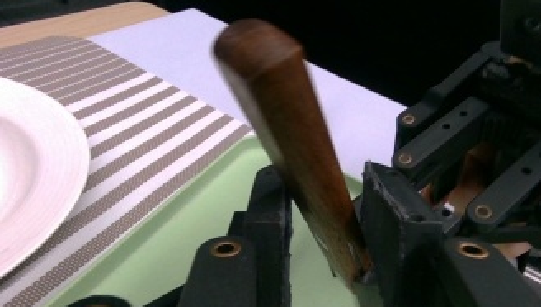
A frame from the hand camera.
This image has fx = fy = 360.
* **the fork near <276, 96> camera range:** 6.6 cm
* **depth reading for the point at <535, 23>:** 13.8 cm
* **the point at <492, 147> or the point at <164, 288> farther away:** The point at <164, 288>
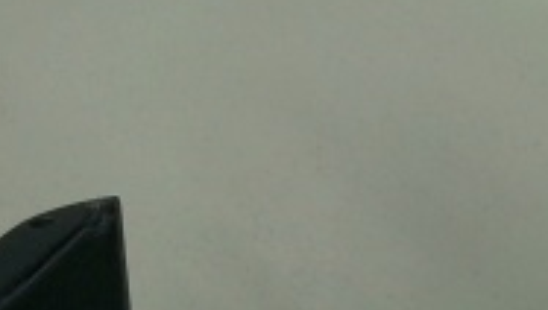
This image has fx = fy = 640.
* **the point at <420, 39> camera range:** 19.4 cm
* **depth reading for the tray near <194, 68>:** 20.3 cm
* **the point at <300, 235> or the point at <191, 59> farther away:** The point at <191, 59>
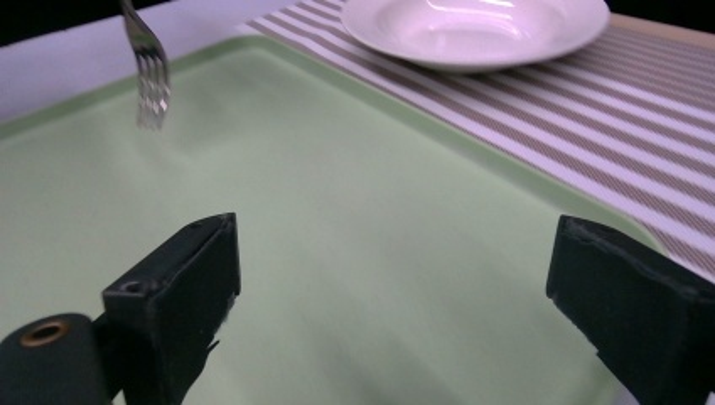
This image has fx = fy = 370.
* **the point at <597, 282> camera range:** 7.7 cm
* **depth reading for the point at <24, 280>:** 18.6 cm
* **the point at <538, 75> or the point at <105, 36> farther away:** The point at <105, 36>
